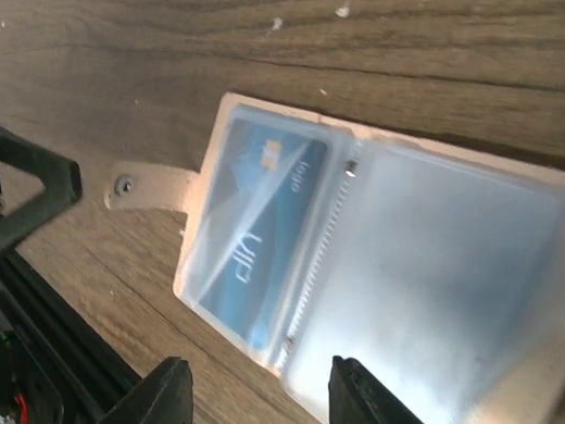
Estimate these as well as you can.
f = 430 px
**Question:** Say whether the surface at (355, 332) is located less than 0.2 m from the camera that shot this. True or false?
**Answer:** true

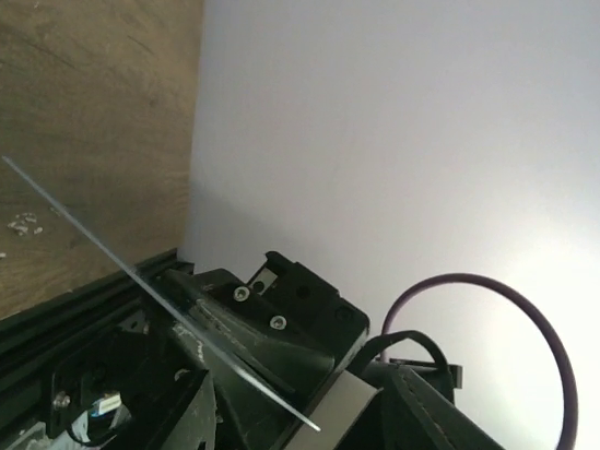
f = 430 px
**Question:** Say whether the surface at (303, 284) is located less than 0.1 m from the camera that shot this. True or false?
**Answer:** false

